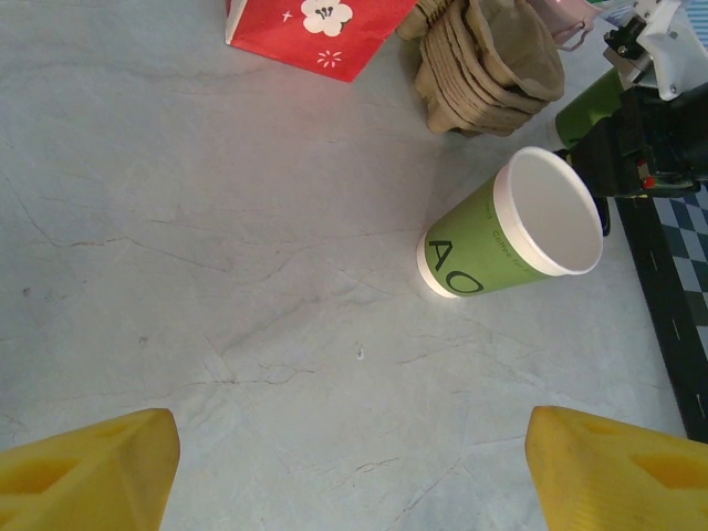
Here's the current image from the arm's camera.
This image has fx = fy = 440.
<question>How wide does the hand have to open to take the cup at pixel (478, 246) (meters)? No need to be exact.</question>
<answer>0.07 meters.</answer>
<question>How long would the cup at pixel (478, 246) be if I held it up to a ruler (meters)? No need to be exact.</question>
<answer>0.12 meters.</answer>
<question>Could you figure out which of the cup at pixel (478, 246) and the bag at pixel (328, 38) is farther away?</question>
<answer>The bag.</answer>
